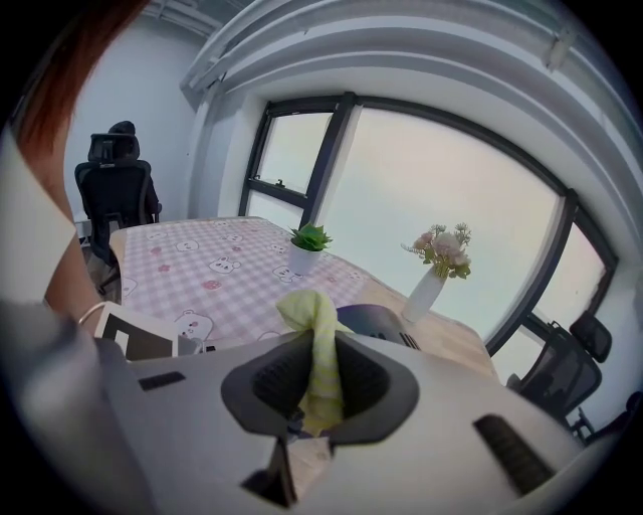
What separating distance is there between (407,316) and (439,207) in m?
0.738

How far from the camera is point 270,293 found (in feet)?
1.203

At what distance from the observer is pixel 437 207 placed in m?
0.783

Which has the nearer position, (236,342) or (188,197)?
(236,342)

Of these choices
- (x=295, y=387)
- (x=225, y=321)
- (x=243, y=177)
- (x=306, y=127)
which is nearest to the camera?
(x=295, y=387)

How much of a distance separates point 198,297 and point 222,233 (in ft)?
1.232

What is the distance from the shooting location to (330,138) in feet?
3.004

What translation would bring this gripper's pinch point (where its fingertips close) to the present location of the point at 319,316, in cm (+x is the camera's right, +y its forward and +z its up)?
(0.3, -0.2, 1.1)

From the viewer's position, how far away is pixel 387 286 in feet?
2.065

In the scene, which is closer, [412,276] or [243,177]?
[412,276]

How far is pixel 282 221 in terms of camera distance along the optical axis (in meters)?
1.318

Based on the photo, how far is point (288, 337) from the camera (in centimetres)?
9.4

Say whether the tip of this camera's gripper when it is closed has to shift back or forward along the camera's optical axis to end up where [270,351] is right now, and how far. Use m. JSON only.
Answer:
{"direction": "back", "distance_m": 0.034}

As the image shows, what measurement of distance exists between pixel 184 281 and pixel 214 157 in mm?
1731

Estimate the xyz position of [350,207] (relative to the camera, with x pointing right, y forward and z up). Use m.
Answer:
(0.181, 1.065, 0.358)

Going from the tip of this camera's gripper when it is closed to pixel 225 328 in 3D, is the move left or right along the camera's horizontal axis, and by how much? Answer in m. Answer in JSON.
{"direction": "left", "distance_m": 0.178}

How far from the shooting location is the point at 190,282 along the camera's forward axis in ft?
0.962

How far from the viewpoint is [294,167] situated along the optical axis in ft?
3.933

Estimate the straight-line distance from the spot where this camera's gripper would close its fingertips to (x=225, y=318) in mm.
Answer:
250

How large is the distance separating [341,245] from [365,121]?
3.157 feet

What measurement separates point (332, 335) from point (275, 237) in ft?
2.178

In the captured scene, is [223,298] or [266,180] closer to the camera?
[223,298]

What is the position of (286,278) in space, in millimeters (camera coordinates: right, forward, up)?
(-116, 447, -64)

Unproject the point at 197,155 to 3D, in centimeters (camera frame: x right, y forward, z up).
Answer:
(-154.8, 130.1, 123.1)

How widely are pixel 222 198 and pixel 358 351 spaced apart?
1.733 m

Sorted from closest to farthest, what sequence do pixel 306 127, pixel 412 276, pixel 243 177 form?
pixel 412 276, pixel 306 127, pixel 243 177

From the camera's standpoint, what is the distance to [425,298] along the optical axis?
0.401 meters
